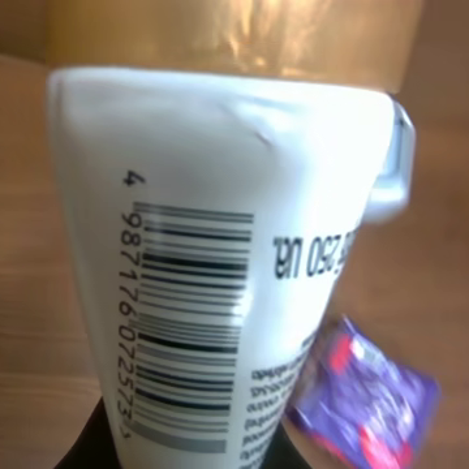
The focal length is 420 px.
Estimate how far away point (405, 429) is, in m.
0.440
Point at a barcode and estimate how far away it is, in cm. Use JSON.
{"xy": [198, 240], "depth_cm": 5.5}
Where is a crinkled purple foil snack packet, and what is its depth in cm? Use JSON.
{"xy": [362, 409], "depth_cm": 43.9}
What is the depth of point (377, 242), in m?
0.556
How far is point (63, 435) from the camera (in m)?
0.443
